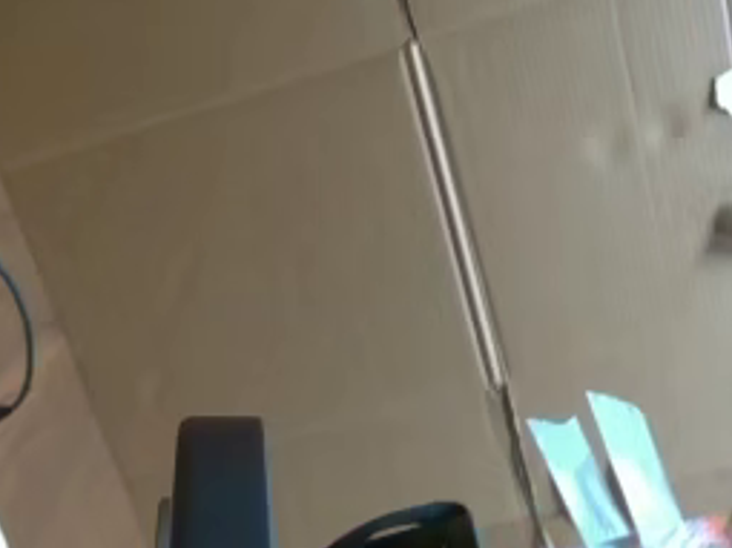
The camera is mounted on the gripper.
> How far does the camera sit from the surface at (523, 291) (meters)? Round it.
1.00m.
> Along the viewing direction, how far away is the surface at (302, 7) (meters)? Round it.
0.90m.
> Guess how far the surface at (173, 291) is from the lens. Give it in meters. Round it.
0.98m.
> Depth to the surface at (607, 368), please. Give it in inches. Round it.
41in.
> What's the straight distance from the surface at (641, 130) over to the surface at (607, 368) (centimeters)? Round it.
25cm.
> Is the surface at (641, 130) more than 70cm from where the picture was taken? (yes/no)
Yes.
